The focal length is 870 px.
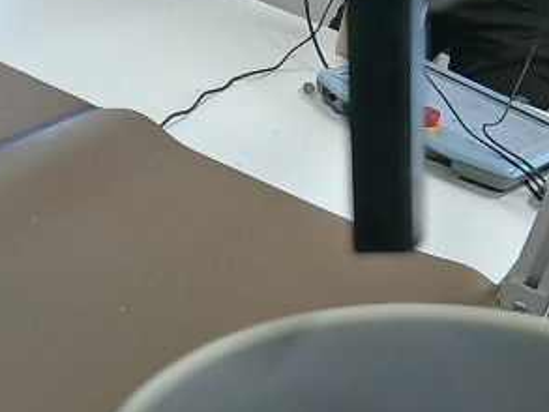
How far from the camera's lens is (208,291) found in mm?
542

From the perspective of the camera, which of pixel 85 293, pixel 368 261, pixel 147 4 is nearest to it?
pixel 85 293

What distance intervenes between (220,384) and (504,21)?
4.658 feet

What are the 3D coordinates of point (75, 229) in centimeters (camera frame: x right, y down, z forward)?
(-13.0, 1.6, 57.4)

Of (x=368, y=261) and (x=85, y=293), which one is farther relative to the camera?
(x=368, y=261)

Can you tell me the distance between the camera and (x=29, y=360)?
459 mm

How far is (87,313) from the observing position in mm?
502

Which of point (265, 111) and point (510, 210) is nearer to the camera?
point (510, 210)

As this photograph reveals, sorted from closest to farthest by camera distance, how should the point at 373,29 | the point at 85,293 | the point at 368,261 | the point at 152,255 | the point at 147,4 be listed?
the point at 373,29
the point at 85,293
the point at 152,255
the point at 368,261
the point at 147,4

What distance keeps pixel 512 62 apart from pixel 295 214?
0.930 meters

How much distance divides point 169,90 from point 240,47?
202mm

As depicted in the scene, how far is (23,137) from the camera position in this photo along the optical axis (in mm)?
666

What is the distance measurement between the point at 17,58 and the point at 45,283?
592 mm

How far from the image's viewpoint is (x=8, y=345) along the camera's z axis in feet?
1.529

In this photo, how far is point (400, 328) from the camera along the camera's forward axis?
0.455ft

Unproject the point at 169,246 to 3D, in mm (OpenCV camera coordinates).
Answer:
(-69, 27, 578)

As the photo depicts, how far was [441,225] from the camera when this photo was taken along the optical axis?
2.899 feet

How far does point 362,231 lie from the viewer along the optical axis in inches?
5.39

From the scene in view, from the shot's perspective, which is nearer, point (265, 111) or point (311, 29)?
point (265, 111)

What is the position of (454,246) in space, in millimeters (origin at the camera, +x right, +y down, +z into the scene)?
(179, 40, 856)

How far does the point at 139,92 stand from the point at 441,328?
0.922 meters

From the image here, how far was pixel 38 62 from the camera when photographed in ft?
3.429

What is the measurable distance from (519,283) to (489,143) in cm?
47.6
